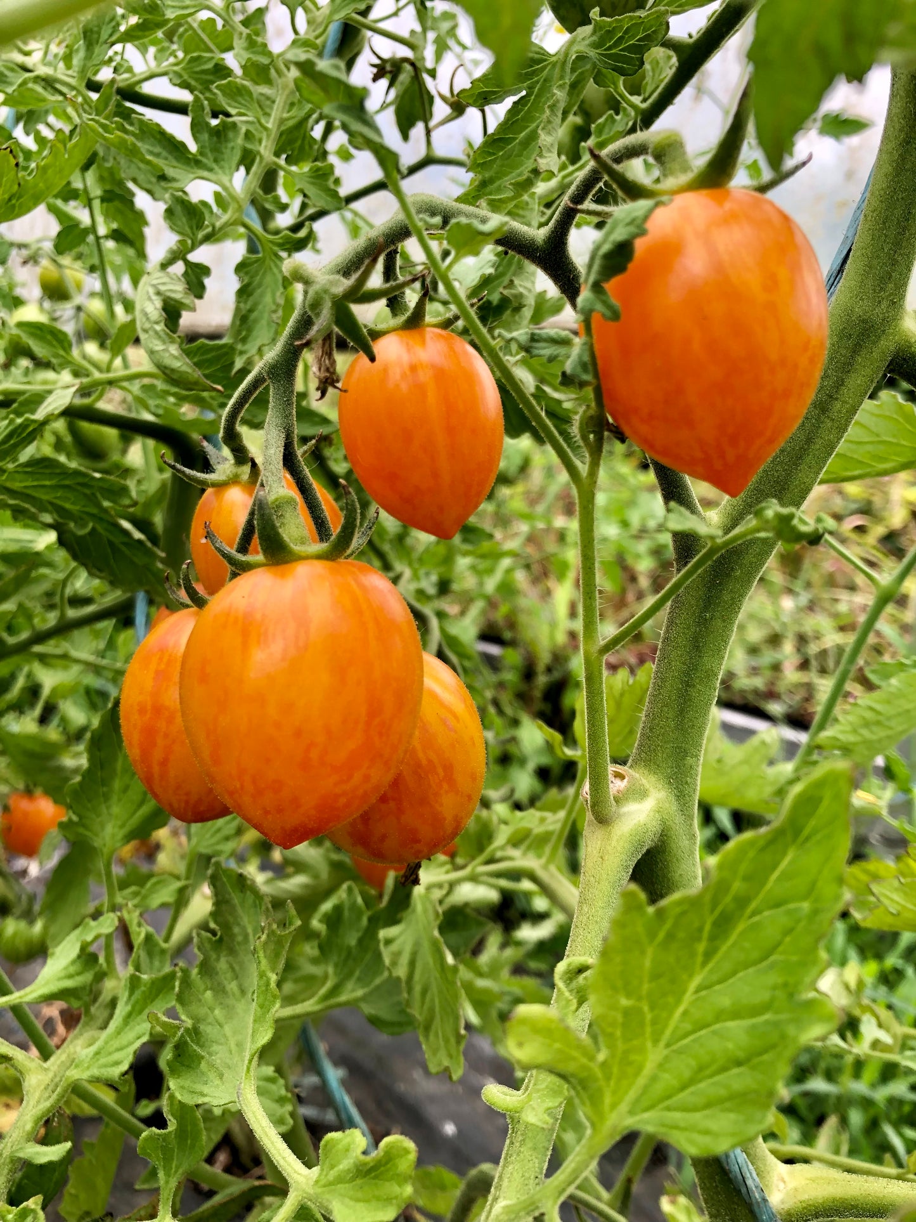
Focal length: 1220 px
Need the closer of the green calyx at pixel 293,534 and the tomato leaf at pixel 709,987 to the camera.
tomato leaf

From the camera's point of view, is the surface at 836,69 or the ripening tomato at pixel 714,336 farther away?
ripening tomato at pixel 714,336

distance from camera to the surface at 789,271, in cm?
21.1

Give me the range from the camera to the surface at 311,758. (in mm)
237

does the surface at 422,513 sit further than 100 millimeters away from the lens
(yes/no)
yes

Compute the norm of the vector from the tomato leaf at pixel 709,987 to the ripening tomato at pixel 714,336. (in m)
0.109

